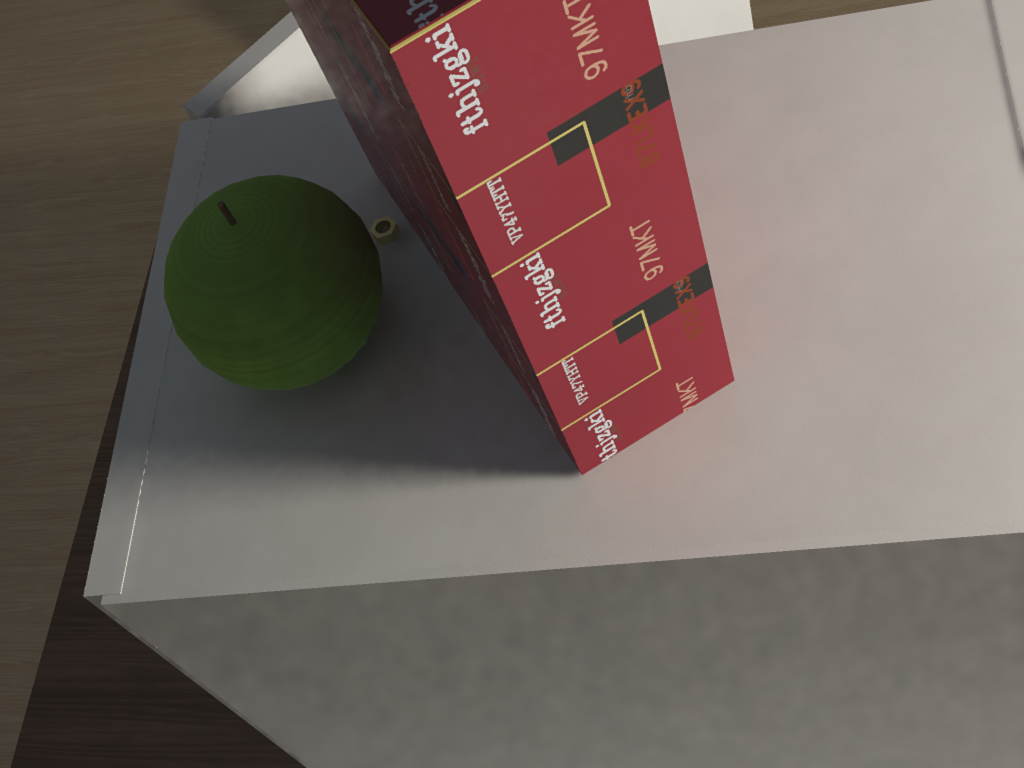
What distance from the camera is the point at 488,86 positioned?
32.1cm

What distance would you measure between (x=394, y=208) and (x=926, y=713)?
11.72 inches

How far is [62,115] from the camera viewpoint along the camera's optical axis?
2782mm

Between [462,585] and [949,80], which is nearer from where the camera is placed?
[462,585]

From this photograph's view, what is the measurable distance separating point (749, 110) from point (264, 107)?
0.752 feet

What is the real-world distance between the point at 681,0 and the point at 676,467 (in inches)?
17.25

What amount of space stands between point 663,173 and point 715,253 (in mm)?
131

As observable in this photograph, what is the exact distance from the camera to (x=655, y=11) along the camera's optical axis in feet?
2.624

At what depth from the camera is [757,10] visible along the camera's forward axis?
2449 millimetres

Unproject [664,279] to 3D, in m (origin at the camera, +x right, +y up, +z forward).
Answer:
(0.045, 0.031, 0.408)

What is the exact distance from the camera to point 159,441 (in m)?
0.519

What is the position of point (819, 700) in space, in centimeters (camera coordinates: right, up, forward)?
(12.3, -12.7, 55.1)

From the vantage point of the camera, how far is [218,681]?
553 millimetres

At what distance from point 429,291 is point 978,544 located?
218mm

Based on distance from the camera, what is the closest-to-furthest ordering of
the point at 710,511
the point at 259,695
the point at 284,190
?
the point at 710,511, the point at 284,190, the point at 259,695

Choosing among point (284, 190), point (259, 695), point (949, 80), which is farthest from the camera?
point (259, 695)

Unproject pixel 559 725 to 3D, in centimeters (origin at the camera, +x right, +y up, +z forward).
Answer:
(2.0, -14.6, 58.8)

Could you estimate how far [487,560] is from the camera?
0.458 m

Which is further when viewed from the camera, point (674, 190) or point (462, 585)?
point (462, 585)

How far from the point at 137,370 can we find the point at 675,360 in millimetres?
222

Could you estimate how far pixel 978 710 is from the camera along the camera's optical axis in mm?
556

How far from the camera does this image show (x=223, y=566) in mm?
483

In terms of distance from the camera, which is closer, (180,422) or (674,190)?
(674,190)
